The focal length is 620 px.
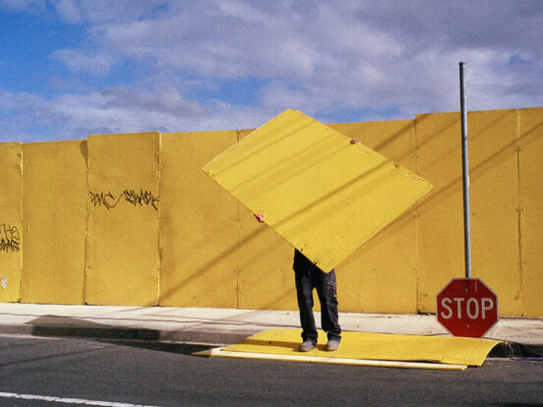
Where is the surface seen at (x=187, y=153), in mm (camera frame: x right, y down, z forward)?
(-1315, -779, 9754)

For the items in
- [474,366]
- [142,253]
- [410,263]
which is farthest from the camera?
[142,253]

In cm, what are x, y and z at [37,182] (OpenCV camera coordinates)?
(-396, -36, 1070)

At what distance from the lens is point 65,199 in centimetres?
1051

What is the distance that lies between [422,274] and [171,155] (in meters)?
4.31

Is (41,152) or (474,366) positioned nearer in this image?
(474,366)

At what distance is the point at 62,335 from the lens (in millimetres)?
8235

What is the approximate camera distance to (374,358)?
5.74 metres

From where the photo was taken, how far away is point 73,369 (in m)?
5.95

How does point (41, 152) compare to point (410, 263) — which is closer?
point (410, 263)

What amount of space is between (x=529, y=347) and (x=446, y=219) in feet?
8.53

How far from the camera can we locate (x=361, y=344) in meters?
6.37

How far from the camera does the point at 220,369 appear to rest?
5.74 m

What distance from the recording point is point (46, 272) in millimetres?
10611

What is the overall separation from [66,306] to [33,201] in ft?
6.21

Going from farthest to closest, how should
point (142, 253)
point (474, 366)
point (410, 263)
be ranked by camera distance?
point (142, 253), point (410, 263), point (474, 366)

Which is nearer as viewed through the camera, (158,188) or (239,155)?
(239,155)

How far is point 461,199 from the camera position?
8.26 meters

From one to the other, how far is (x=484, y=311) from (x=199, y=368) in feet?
9.38

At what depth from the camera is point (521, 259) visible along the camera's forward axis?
7.94 metres

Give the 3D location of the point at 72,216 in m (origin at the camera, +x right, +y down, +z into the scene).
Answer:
(-3.31, 0.22, 10.45)

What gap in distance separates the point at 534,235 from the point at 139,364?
5194mm

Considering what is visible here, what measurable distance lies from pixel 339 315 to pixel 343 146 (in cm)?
321
